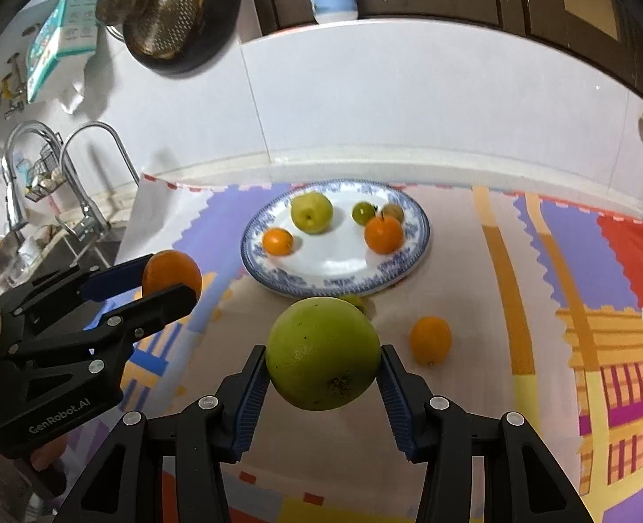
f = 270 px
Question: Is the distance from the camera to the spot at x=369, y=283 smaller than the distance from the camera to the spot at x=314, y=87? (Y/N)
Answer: Y

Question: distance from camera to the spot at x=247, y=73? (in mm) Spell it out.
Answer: Three hundred ten millimetres

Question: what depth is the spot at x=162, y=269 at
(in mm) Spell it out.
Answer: One hundred thirty-five millimetres

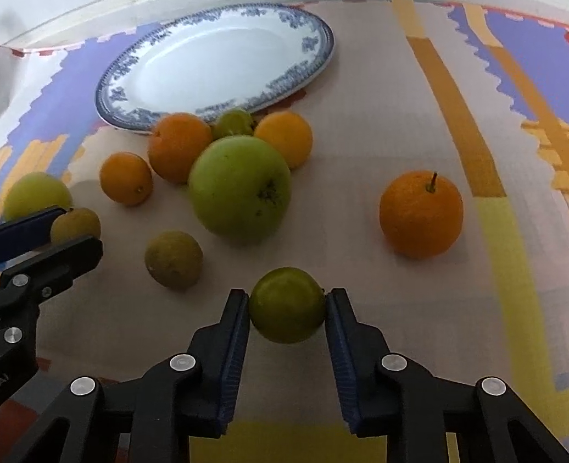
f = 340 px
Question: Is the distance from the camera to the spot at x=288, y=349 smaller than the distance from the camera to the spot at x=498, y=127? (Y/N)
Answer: Y

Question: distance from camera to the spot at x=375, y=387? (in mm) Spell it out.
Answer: Seventy-one millimetres

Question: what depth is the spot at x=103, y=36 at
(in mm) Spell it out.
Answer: Three hundred forty-four millimetres

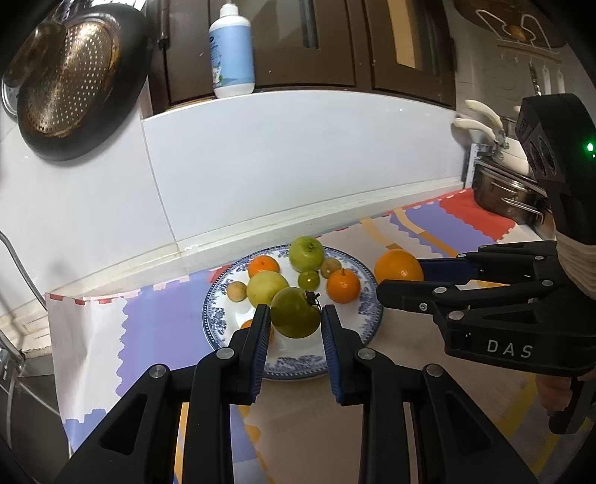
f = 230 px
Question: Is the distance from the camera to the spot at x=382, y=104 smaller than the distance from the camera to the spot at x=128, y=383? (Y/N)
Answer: N

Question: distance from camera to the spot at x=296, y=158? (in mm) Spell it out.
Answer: Three hundred twenty millimetres

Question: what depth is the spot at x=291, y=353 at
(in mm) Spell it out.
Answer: Two hundred fourteen millimetres

